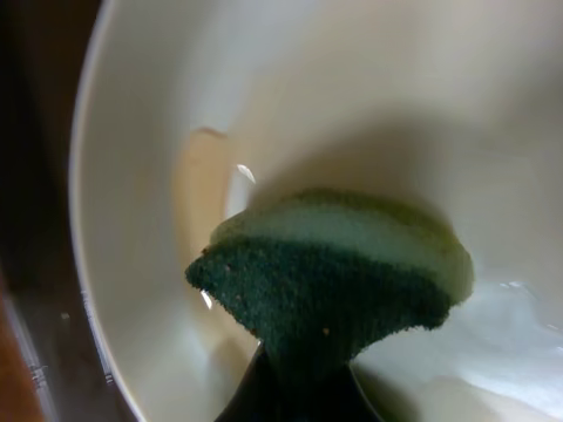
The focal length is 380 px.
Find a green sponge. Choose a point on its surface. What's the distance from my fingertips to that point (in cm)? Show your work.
Where the fingertips would meet: at (300, 346), depth ≈ 9.5 cm
Green sponge: at (332, 269), depth ≈ 7.0 cm
Forward = object depth - fingertip depth = 7.0 - 9.5 = -2.5 cm
Right of the fingertips ≈ 0.6 cm
Down from the fingertips ≈ -2.3 cm
Total distance = sqrt(forward^2 + right^2 + down^2) = sqrt((-2.5)^2 + 0.6^2 + (-2.3)^2) = 3.4 cm
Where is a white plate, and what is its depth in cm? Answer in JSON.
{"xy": [541, 77], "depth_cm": 6.8}
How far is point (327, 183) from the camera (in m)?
0.083
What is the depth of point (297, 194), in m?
0.085
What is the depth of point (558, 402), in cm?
8.7
